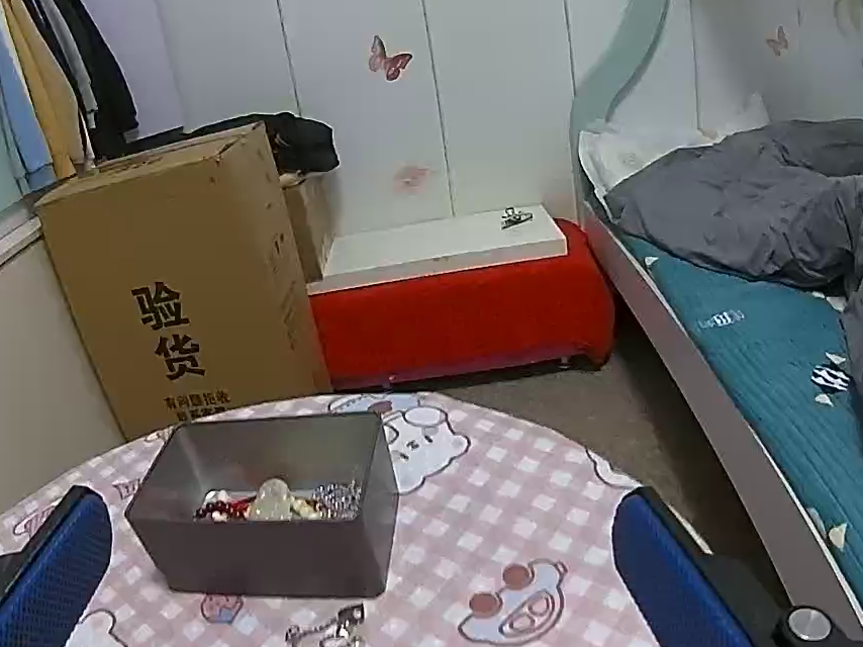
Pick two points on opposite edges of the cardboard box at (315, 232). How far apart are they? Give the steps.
Physical span ≈ 26.9 cm
Endpoints: (302, 175), (324, 272)
Span in pixels = sqrt((324 - 302)^2 + (272 - 175)^2) = 99 px
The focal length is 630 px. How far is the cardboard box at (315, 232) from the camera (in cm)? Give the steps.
Depth = focal length * physical span / span in pixels = 630 * 26.9 / 99 = 171.2 cm
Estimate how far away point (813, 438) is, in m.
0.680
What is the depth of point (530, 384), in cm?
165.6
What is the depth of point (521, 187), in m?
1.775
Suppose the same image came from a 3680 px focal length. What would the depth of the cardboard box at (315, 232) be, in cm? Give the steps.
Depth = focal length * physical span / span in pixels = 3680 * 26.9 / 99 = 999.9 cm
